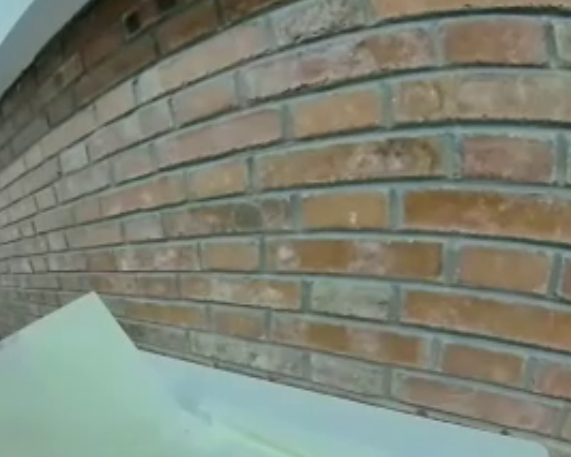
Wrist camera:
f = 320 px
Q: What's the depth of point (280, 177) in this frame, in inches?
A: 18.6
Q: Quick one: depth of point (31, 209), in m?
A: 0.778
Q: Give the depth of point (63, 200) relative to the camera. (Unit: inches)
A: 27.3
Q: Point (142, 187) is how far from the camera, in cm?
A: 57.7
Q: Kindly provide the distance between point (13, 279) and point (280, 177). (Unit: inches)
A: 45.2
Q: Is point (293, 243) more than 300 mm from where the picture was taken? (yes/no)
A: Yes
